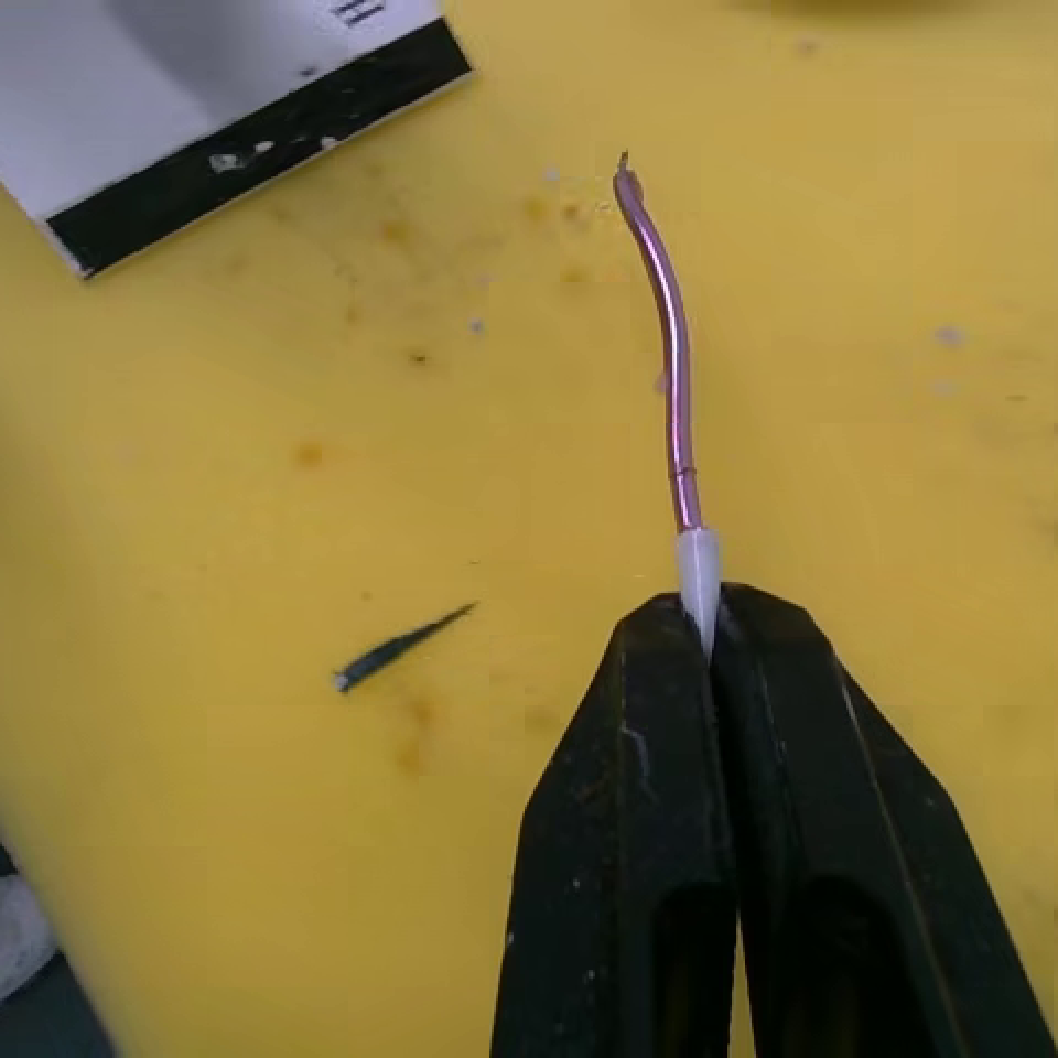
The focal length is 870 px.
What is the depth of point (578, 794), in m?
0.068
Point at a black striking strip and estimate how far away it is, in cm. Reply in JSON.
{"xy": [201, 177], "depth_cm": 15.2}
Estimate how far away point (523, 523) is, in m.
0.131
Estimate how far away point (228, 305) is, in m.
0.146
